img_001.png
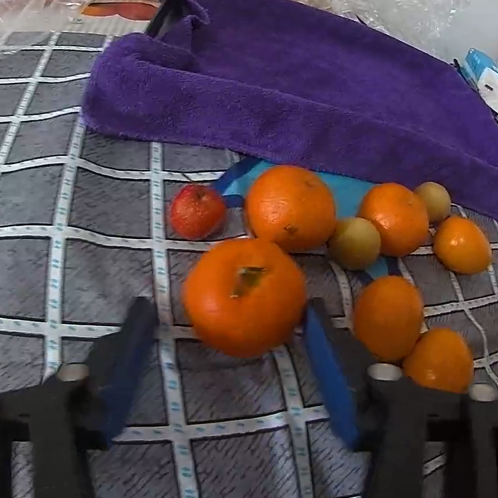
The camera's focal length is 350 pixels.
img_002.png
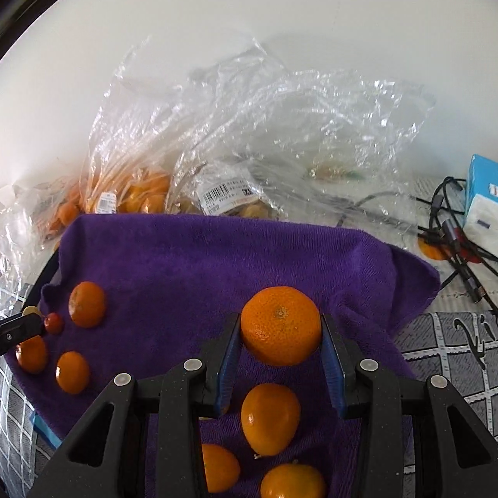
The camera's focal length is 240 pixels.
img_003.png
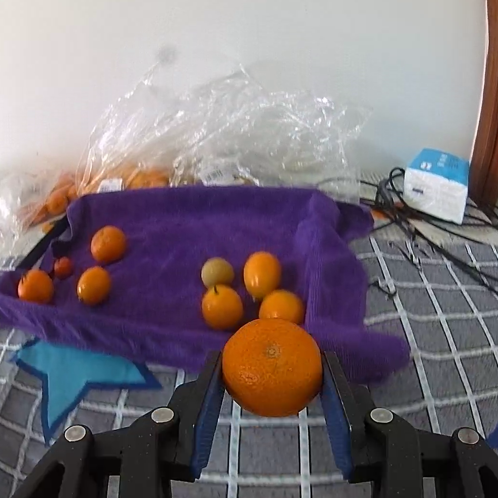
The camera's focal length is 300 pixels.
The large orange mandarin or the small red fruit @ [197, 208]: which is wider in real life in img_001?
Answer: large orange mandarin
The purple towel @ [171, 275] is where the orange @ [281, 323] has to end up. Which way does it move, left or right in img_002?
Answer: left
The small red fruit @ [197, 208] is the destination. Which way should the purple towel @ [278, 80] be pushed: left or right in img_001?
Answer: left
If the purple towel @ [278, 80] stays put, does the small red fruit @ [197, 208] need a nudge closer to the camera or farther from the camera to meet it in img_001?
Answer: farther
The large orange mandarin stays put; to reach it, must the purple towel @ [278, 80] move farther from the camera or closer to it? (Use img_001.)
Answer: closer
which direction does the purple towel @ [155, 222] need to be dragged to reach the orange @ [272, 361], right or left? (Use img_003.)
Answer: right
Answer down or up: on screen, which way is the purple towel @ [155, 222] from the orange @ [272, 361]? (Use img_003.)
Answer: up
